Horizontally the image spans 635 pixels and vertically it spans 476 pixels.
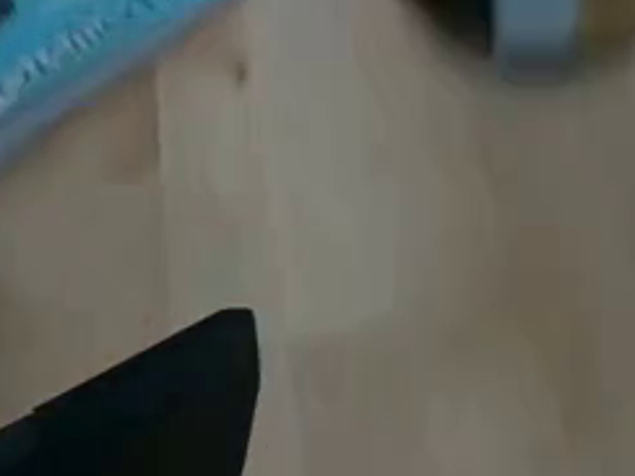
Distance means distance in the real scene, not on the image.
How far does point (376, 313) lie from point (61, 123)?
0.571ft

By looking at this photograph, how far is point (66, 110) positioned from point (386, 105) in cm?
14.4

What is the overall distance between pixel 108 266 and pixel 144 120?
2.80 inches

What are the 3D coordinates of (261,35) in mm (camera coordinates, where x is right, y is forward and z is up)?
(-25, 391, 94)

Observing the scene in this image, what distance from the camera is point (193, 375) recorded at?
0.291 ft

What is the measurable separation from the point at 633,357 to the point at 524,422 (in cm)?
4.4

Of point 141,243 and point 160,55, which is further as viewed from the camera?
point 160,55

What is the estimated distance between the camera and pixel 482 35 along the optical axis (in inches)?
14.23

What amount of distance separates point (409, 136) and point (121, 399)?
0.275 m

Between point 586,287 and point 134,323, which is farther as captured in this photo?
point 134,323

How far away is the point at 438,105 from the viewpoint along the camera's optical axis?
351 mm

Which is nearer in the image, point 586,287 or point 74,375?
point 586,287

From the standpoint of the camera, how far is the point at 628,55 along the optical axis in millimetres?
341

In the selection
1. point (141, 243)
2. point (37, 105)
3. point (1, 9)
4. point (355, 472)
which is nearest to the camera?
point (355, 472)

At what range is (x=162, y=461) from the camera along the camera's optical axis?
0.272 ft

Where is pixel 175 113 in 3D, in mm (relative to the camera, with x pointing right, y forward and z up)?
(-60, 379, 55)

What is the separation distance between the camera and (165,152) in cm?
37.0

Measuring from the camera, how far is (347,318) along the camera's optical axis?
313mm

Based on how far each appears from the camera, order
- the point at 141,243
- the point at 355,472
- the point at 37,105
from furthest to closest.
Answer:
the point at 37,105, the point at 141,243, the point at 355,472

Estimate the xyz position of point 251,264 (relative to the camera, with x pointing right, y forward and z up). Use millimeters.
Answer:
(-24, 333, -10)

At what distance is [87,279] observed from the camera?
0.347 meters

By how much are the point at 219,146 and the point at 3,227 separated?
0.307 feet

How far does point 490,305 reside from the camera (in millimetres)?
302
